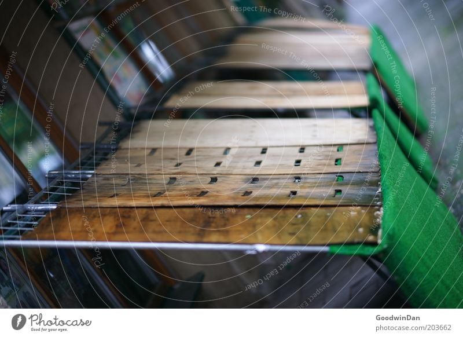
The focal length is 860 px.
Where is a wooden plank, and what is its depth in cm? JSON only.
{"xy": [213, 226], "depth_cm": 181.9}
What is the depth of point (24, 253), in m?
2.058
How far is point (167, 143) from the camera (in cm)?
229.8
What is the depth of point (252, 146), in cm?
224.7
